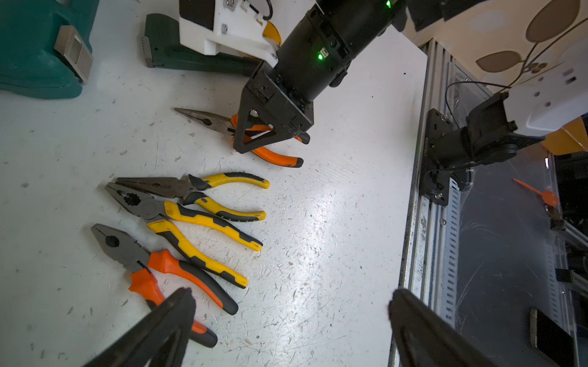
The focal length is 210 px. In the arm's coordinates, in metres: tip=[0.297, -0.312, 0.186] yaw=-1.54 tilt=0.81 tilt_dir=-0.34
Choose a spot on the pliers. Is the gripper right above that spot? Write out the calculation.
Pliers: at (186, 187)
Spot straight below the gripper: (242, 264)
Gap right in the image ≈ -0.069 m
Gap up in the image ≈ 0.080 m
Image right, in the arm's axes = (cos(yaw), sin(yaw)) = (cos(-1.54), sin(-1.54)) = (0.031, -1.000)
Image up, in the arm's axes = (-sin(yaw), cos(yaw)) = (1.000, 0.031)
Move = gap right × image right + gap up × image up = -0.069 × (0.031, -1.000) + 0.080 × (1.000, 0.031) = (0.078, 0.071) m
Target = tip + move = (0.297, -0.312) + (0.078, 0.071) = (0.375, -0.241) m
Distance to move = √(0.078² + 0.071²) = 0.105 m
Lined up (within 0.02 m)? 0.105 ≥ 0.02, so no
